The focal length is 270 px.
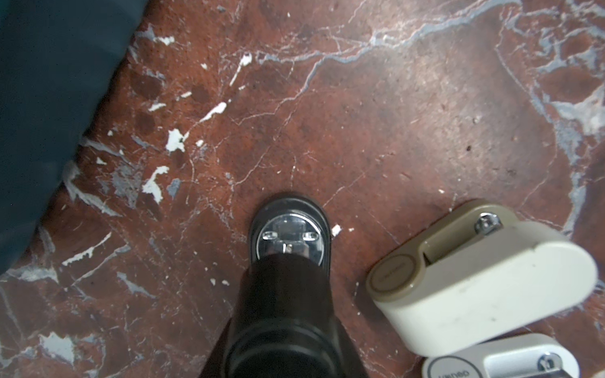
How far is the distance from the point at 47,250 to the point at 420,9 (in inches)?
8.00

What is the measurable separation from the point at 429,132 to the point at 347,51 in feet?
0.157

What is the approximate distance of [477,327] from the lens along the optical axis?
9.7 centimetres

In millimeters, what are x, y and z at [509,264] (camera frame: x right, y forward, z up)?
(64, 90, -22)

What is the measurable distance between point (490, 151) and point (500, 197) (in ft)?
0.064

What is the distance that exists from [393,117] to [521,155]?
0.056 meters

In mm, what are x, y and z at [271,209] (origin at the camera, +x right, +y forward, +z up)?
(-14, 115, -8)

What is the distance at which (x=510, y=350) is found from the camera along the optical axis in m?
0.130

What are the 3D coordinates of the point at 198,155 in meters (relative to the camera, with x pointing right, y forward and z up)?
(-0.048, 0.122, 0.014)

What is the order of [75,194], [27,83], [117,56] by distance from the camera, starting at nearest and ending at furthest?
[27,83]
[117,56]
[75,194]

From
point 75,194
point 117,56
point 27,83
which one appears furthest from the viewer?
point 75,194

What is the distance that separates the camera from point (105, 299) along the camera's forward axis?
136 mm

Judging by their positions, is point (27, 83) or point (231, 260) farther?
point (231, 260)

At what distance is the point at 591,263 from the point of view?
3.39 inches

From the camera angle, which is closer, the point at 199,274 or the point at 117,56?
the point at 117,56

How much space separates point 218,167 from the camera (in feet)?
0.402

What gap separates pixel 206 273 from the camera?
132mm

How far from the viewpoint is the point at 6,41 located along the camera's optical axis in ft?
0.188

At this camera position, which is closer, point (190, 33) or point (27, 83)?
point (27, 83)

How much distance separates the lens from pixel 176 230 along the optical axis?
0.421ft

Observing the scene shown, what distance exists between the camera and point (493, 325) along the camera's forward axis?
0.315ft

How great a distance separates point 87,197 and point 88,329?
67 mm

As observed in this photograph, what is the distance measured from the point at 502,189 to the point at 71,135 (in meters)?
0.183
